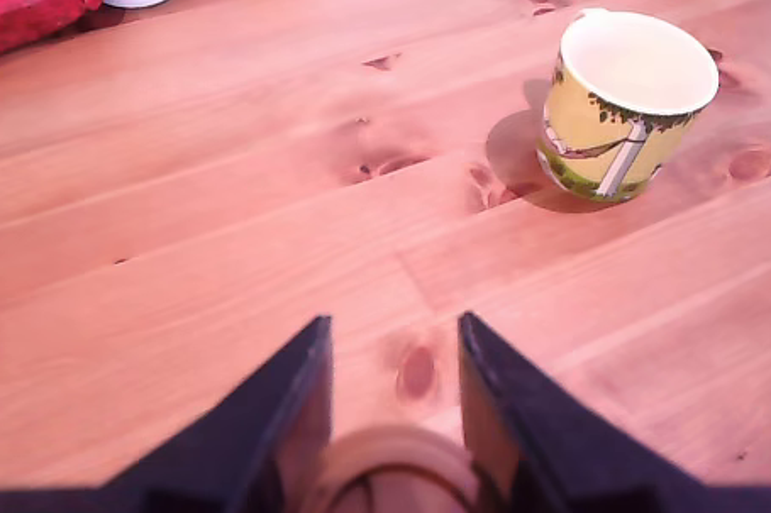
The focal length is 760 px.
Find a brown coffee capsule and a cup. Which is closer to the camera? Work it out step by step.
Brown coffee capsule: at (395, 496), depth ~ 8.7 cm
Cup: at (632, 78), depth ~ 44.9 cm
Compare the depths: 8.7 < 44.9
Closer to the camera: brown coffee capsule
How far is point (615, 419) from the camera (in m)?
0.361
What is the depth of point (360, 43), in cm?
52.5
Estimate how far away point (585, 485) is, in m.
0.075
